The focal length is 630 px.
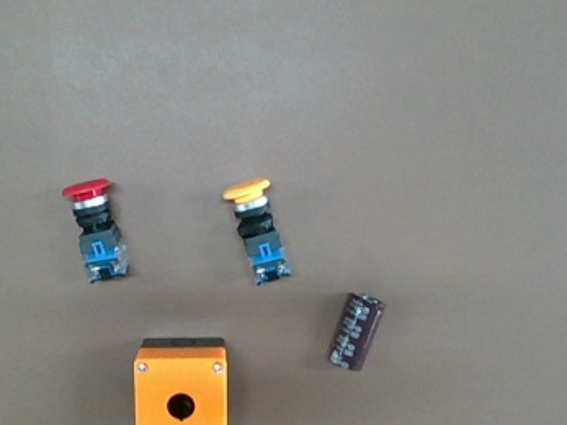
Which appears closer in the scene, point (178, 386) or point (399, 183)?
point (178, 386)

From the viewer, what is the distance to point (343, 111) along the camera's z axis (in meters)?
0.537

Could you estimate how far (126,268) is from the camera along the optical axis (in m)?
0.509

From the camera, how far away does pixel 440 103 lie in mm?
546

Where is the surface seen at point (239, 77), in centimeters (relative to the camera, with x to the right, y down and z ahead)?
(-3.7, -10.8, 52.5)

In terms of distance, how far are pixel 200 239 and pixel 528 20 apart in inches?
12.69

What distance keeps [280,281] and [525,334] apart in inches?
8.86

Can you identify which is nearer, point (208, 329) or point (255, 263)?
point (255, 263)

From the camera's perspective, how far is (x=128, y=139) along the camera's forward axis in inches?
20.46

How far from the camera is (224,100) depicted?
525 mm

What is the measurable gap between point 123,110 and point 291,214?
16.3 centimetres

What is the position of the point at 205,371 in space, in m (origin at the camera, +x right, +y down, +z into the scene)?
(-0.061, 0.124, 0.481)

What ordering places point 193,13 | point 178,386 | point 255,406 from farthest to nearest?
point 255,406, point 193,13, point 178,386

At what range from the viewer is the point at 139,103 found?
518mm

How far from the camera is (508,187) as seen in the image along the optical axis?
55.9 cm

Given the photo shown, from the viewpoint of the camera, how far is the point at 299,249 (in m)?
0.543

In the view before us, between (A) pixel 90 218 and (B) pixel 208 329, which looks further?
(B) pixel 208 329

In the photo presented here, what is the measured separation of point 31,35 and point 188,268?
22.7 cm

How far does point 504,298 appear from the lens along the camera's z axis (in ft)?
1.862

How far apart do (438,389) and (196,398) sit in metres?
0.225

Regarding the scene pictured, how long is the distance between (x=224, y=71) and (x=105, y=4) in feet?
0.353

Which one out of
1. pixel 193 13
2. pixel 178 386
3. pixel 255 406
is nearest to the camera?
pixel 178 386

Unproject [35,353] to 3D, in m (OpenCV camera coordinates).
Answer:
(-0.217, 0.123, 0.526)
